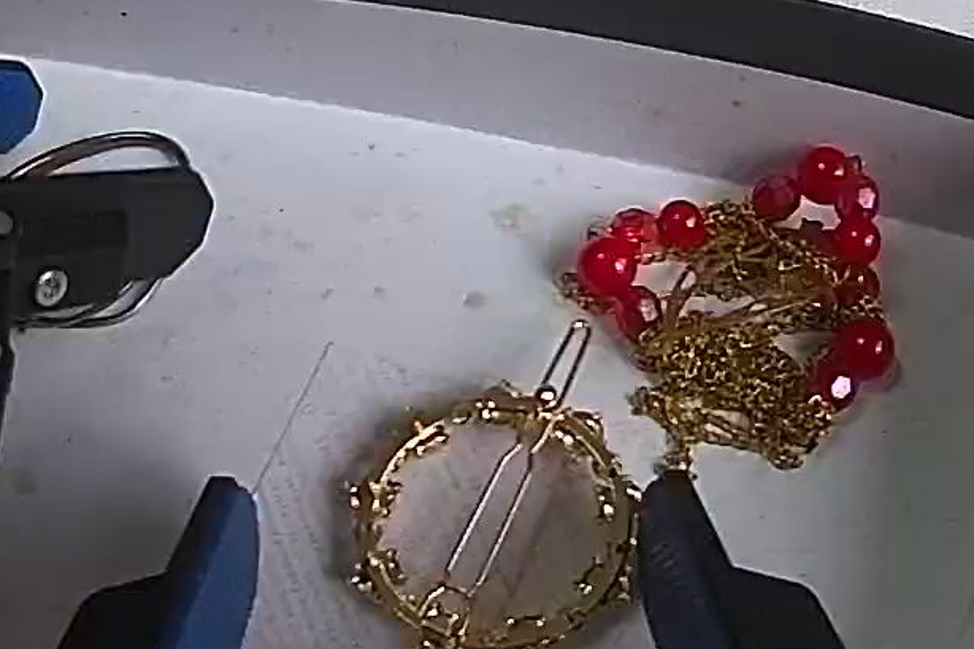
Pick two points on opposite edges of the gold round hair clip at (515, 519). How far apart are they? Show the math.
Physical size: about 3.9 cm
Edges: (377, 607), (615, 456)
Size in pixels = sqrt((615 - 377)^2 + (607 - 456)^2) = 282 px
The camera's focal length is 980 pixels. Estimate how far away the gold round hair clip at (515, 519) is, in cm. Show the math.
Distance from the camera = focal length * physical size / size in pixels = 980 * 3.9 / 282 = 13.6 cm
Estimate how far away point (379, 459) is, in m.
0.141
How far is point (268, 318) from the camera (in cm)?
15.9
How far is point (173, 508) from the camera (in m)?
0.140
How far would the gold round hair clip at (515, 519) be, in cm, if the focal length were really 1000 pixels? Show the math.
Distance from the camera = focal length * physical size / size in pixels = 1000 * 3.9 / 282 = 13.8 cm
